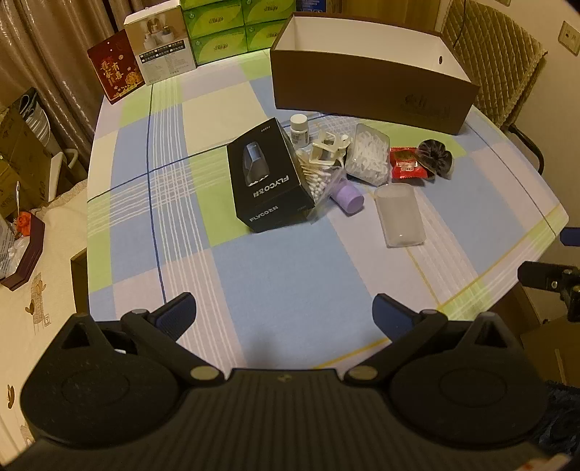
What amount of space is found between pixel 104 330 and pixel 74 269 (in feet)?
2.04

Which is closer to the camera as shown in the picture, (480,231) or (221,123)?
(480,231)

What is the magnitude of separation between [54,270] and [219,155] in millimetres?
728

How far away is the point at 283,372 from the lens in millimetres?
60

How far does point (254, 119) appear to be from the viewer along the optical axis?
17.09 inches

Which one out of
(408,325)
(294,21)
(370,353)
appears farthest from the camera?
(294,21)

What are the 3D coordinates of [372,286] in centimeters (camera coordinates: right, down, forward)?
(9.9, 6.3, 28.5)

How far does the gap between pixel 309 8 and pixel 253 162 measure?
50.5 centimetres

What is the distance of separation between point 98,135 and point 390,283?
2.019ft

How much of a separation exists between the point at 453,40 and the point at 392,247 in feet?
3.19

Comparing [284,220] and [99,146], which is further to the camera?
[99,146]

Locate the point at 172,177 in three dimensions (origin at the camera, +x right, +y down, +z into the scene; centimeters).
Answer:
(-17.1, -8.0, 38.6)

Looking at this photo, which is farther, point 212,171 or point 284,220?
point 212,171

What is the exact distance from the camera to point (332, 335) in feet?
0.86

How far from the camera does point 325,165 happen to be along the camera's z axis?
1.059 feet

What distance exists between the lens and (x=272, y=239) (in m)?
0.32

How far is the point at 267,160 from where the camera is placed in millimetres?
302

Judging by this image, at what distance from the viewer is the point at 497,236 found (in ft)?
0.97

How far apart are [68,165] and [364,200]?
1.63m

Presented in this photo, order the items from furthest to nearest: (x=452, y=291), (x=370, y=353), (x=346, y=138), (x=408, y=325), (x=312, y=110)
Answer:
(x=312, y=110) > (x=346, y=138) > (x=452, y=291) > (x=370, y=353) > (x=408, y=325)

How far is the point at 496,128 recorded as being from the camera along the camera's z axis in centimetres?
40.6

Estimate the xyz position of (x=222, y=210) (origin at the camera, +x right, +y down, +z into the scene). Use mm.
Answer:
(-81, -26, 350)

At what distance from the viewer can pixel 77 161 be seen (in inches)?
48.70
